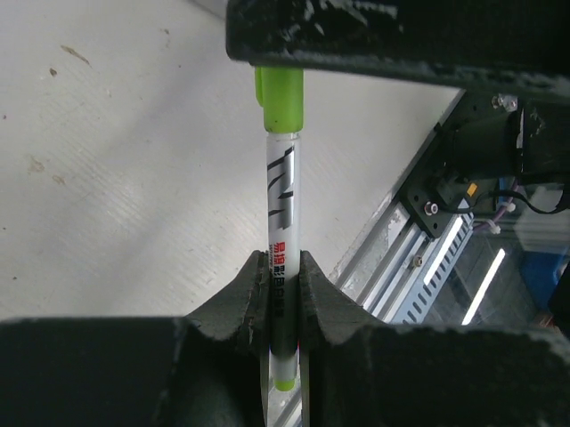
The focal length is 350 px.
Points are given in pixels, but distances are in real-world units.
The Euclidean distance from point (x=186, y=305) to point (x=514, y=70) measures 21.8 cm.
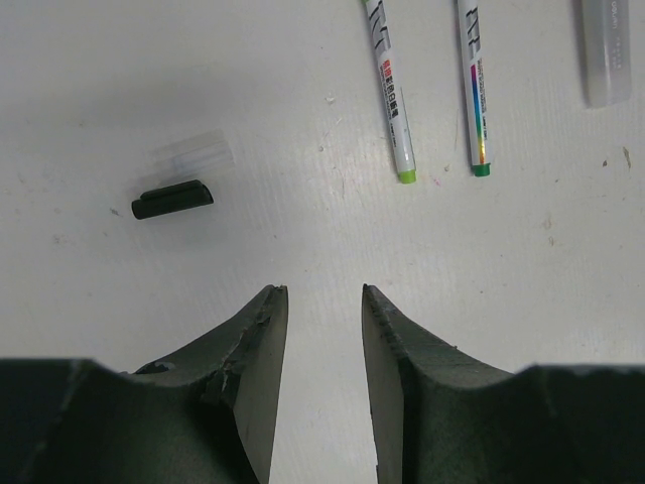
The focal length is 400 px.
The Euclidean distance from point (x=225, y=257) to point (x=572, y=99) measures 23.4 cm.
